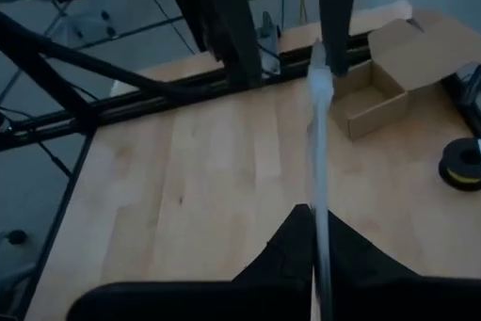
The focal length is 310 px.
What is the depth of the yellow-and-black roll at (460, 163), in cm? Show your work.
Physical span: about 7.0 cm
Edge pixels: (453, 141), (469, 191)
Apparent span = sqrt((469 - 453)^2 + (191 - 141)^2) = 52 px
Depth = focal length * physical span / apparent span = 310 * 7.0 / 52 = 41.7 cm
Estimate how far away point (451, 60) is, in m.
0.452
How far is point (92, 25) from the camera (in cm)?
265.3
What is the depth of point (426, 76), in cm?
45.4
